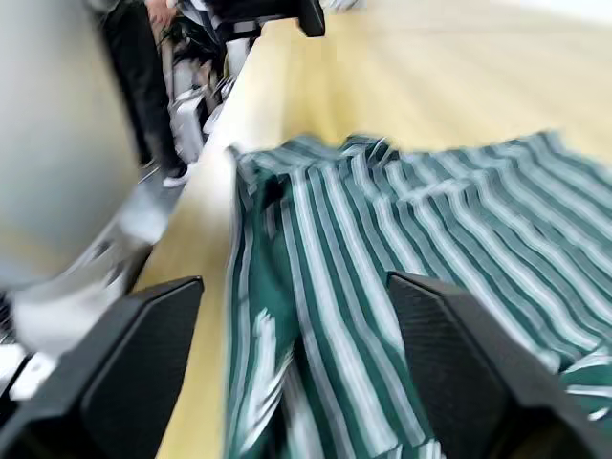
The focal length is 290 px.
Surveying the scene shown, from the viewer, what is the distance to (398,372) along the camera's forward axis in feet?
0.535

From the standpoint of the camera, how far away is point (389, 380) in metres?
0.161

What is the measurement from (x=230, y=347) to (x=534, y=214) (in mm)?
261

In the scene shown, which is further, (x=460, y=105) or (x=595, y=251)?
(x=460, y=105)

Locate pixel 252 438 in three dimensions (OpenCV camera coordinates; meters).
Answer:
(-0.025, 0.094, 0.142)

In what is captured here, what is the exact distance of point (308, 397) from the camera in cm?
16.1

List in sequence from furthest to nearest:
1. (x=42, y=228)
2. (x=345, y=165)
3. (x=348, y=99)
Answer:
(x=348, y=99) > (x=345, y=165) > (x=42, y=228)

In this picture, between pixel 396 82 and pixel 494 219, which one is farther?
pixel 396 82

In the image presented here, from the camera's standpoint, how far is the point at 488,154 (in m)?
0.304

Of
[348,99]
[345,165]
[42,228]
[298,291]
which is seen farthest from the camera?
[348,99]

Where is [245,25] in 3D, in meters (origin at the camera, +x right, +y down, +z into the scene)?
(-0.055, -0.205, 0.269)

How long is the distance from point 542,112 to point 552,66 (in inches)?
8.37

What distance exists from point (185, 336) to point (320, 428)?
0.102m

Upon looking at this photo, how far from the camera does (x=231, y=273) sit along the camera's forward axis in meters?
0.214

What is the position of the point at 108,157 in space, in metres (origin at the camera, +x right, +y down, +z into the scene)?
(-0.122, -0.056, 0.181)

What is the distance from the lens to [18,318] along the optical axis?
0.687 ft

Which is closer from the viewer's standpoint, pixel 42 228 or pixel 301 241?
pixel 42 228

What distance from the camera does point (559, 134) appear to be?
32.1 centimetres

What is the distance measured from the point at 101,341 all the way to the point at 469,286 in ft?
0.684

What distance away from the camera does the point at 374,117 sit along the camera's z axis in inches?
15.97

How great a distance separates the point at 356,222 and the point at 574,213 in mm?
178

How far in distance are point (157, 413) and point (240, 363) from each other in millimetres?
102

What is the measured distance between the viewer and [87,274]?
19.1 cm
